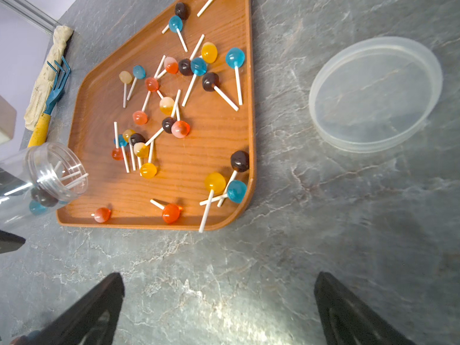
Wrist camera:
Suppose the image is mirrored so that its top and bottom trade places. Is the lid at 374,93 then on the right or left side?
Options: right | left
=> right
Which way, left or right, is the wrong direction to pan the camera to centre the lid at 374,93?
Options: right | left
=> left
